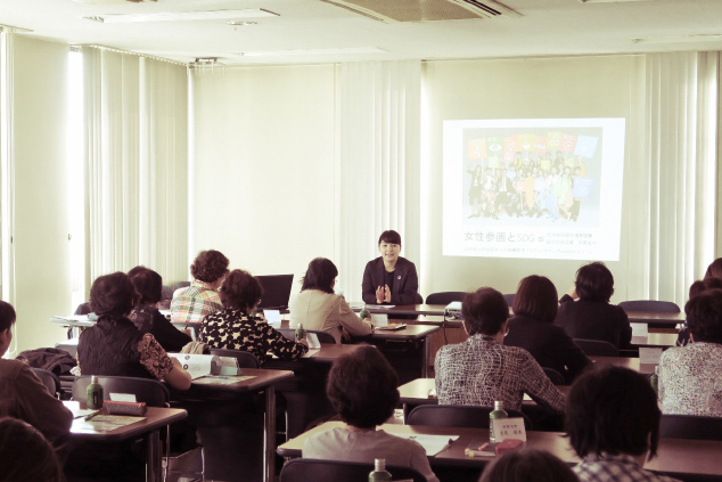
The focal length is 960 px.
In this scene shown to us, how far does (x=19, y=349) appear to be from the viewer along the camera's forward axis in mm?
8781

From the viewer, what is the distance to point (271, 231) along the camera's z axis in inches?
443

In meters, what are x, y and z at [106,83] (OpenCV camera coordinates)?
(-2.57, -1.59, 9.69)

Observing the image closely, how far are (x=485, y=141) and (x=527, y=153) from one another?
48cm

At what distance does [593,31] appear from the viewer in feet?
28.0

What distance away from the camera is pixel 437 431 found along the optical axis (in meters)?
3.91

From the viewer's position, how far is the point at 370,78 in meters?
10.6

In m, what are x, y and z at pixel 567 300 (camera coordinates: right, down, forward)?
(1.57, 0.45, 7.31)

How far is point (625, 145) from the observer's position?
33.1ft

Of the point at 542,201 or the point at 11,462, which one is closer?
the point at 11,462

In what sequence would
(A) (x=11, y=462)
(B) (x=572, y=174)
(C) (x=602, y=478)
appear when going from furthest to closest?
(B) (x=572, y=174) > (C) (x=602, y=478) > (A) (x=11, y=462)

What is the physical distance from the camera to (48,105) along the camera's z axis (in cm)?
908

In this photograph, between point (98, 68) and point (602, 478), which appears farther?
point (98, 68)

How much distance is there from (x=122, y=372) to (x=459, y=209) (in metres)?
6.23

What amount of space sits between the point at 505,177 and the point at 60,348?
17.8 ft

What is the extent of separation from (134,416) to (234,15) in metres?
4.31

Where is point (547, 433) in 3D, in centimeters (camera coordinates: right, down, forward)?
(74, 77, 384)

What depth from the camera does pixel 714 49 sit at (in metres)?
9.59

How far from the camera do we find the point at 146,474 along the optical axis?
4379 millimetres

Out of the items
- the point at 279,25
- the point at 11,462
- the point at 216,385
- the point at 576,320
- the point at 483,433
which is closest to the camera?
the point at 11,462

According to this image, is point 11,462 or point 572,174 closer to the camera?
point 11,462

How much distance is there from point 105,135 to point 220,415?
4953 millimetres

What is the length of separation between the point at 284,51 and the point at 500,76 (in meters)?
2.36
